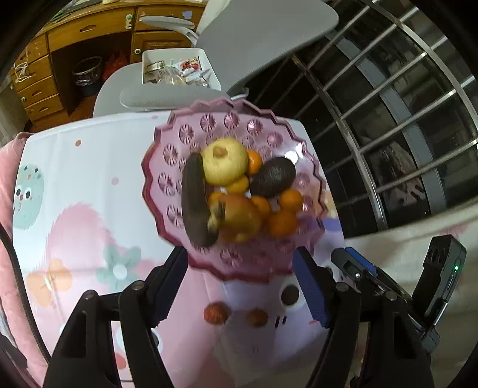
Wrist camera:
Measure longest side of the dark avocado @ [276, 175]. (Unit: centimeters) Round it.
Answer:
8 cm
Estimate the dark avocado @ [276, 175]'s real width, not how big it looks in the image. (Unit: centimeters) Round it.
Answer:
5 cm
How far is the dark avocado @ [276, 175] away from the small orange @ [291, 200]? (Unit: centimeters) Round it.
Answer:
4 cm
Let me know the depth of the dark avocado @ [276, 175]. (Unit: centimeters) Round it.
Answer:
27 cm
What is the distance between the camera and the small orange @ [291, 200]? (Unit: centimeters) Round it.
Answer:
27 cm
